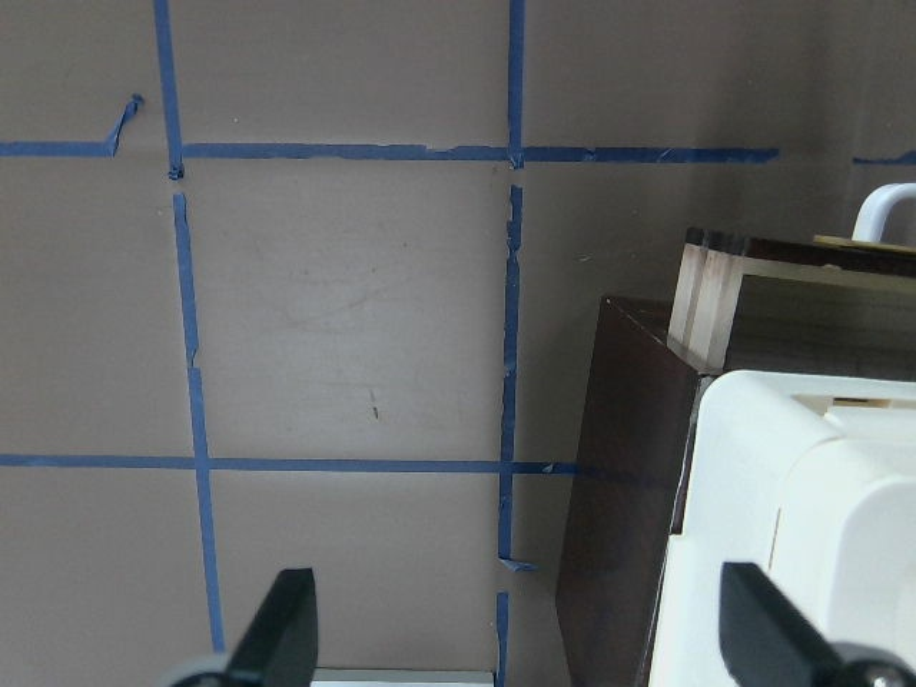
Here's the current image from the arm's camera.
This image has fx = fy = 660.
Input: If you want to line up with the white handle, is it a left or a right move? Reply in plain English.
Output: From what I can see, right.
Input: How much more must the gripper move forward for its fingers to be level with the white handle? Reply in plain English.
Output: About 0.257 m along the axis.
